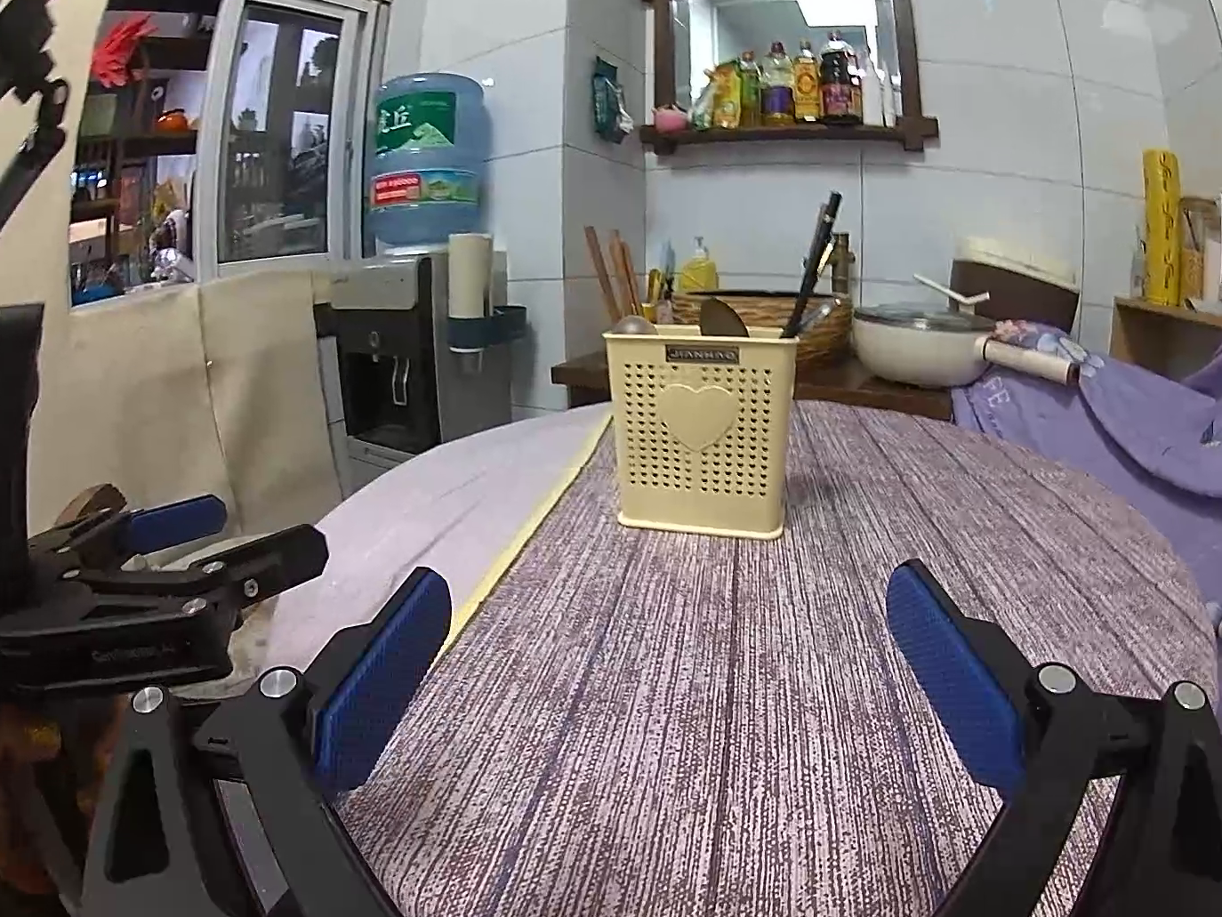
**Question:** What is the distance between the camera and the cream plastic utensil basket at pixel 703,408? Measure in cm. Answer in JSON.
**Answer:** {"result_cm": 39.4}

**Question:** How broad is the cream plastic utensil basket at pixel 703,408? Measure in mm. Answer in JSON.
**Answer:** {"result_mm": 130}

